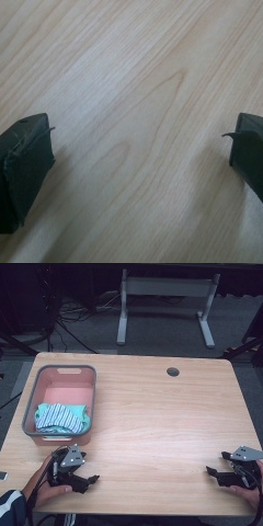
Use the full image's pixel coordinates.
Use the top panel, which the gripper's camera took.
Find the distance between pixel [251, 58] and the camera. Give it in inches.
5.1
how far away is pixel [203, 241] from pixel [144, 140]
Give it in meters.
0.046
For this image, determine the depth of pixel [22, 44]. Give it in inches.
5.1
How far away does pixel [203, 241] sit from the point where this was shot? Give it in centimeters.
9.0
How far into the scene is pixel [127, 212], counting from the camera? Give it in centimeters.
9.4
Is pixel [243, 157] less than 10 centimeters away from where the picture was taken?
Yes
